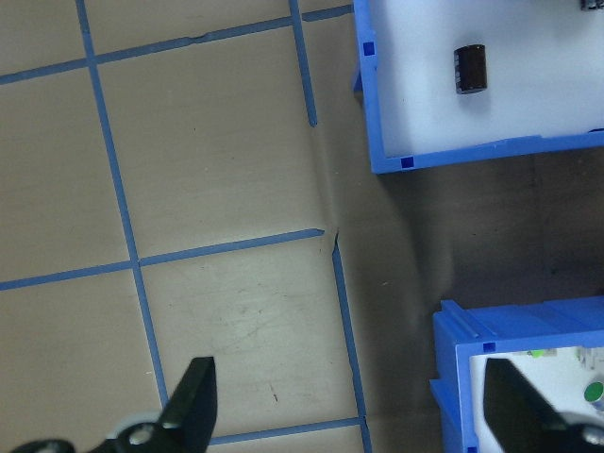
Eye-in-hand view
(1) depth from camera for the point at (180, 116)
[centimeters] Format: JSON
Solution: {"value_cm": 51.3}
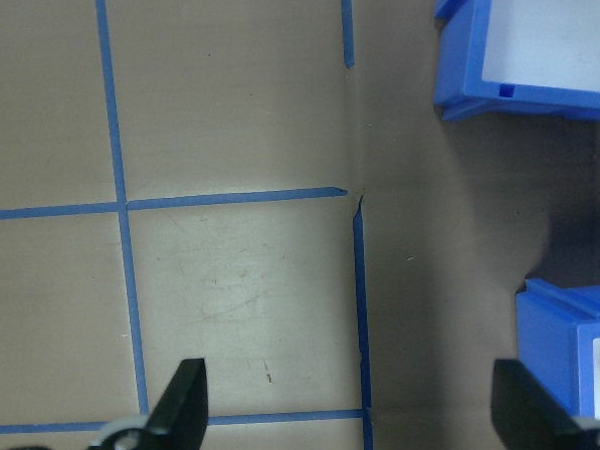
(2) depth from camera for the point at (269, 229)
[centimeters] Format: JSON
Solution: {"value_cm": 48.4}
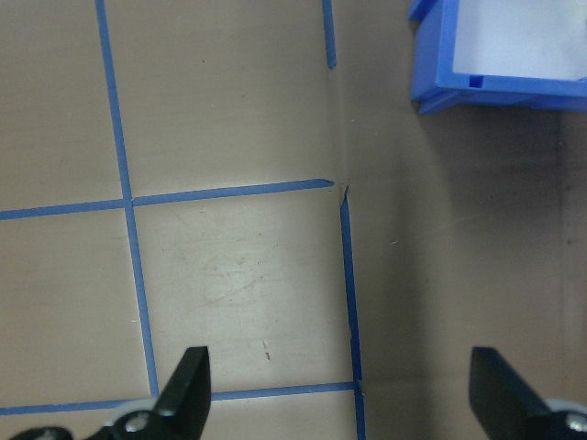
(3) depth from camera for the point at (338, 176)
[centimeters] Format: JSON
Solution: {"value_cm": 47.4}
